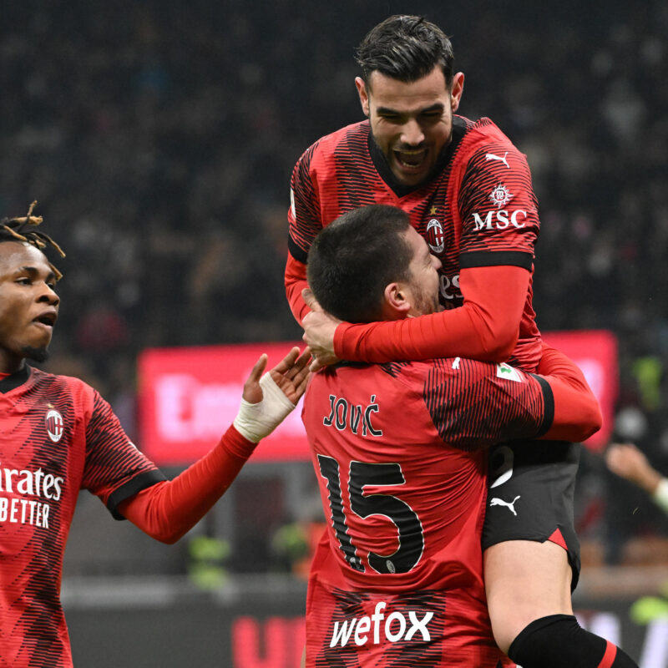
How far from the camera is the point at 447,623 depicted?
5078 millimetres

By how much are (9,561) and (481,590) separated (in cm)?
119

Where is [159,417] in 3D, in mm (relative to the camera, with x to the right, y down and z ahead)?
(-1486, 706, 18328)

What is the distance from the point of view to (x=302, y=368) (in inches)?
240

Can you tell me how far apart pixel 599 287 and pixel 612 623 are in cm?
907

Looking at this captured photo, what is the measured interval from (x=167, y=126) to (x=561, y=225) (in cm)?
603

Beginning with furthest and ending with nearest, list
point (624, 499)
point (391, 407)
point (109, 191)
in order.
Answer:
point (109, 191) → point (624, 499) → point (391, 407)

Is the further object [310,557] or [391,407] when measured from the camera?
[310,557]

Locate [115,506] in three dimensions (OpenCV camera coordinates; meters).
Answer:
(-0.60, 0.47, 5.91)

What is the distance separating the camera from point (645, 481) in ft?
32.5

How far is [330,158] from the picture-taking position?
19.3 ft

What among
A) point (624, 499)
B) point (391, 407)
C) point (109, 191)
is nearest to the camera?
point (391, 407)

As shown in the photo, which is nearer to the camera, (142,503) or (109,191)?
(142,503)

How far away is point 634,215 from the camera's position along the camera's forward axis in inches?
890

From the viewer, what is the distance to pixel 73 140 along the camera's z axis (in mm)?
26297

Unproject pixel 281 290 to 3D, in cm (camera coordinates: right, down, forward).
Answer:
(-53, -45, 2194)

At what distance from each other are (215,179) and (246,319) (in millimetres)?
3880

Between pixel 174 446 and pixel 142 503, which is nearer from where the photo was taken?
pixel 142 503

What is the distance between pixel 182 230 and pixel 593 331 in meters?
7.44

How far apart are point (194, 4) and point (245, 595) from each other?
16.2 meters

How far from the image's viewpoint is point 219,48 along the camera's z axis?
27.7m

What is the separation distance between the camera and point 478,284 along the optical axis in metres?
5.12

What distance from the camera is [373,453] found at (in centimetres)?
516
